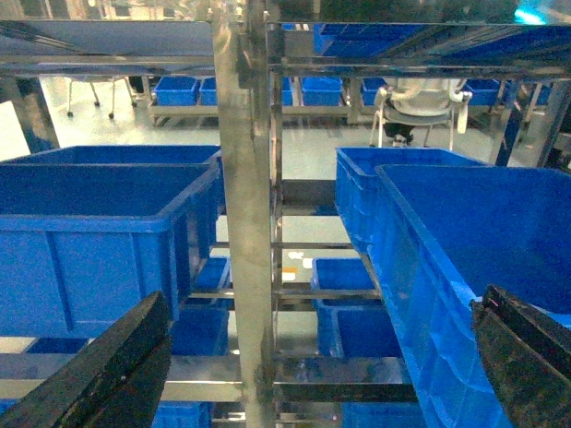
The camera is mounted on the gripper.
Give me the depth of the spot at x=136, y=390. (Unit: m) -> Approximately 0.083 m.
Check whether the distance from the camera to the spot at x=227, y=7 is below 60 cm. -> yes
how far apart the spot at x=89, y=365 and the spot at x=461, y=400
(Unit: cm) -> I'd say 34.1 cm.
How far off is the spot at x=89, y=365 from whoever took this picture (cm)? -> About 7.2 cm.
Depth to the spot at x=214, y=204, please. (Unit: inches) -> I'd say 29.1 in.
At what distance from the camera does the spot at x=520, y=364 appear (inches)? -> I'd estimate 3.3 in.
